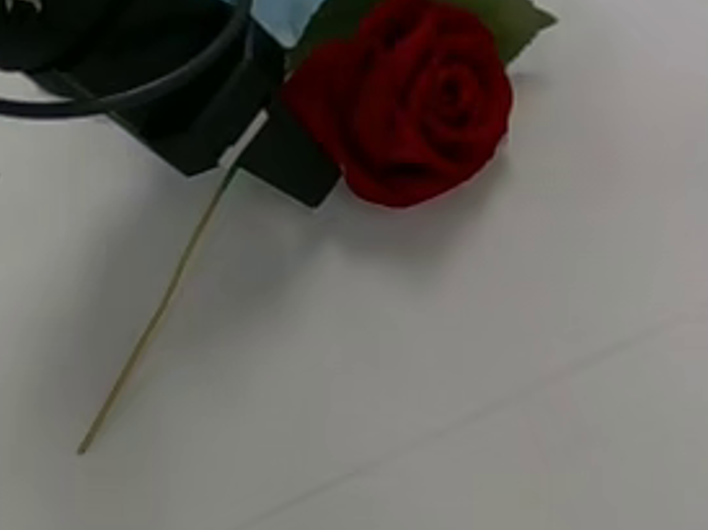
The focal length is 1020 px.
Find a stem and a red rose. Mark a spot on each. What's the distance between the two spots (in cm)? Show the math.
Stem: at (184, 259), depth ~ 48.9 cm
Red rose: at (417, 96), depth ~ 40.1 cm
Offset across the image ~ 11.8 cm
Depth offset = 48.9 - 40.1 = 8.8 cm
Total distance = sqrt(offset across the image**2 + depth offset**2) = sqrt(11.8**2 + 8.8**2) = 14.7 cm
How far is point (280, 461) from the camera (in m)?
0.41
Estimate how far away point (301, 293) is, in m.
0.45
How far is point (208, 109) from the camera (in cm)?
37.9
